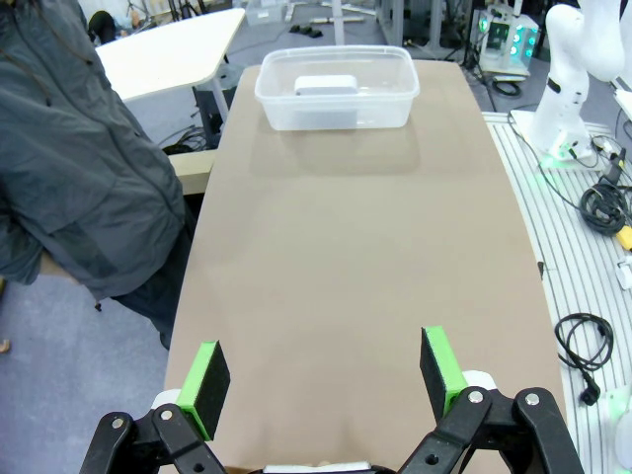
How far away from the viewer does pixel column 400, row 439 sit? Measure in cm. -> I'd estimate 41.6 centimetres.
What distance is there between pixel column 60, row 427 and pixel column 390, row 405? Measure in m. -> They're about 1.708 metres apart.
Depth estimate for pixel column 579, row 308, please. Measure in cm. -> I'd say 61.1 centimetres.
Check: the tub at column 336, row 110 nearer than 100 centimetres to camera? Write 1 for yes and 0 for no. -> 1
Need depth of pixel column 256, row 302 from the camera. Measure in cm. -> Somewhere near 54.0 centimetres.
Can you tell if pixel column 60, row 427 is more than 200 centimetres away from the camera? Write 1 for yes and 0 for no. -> 0
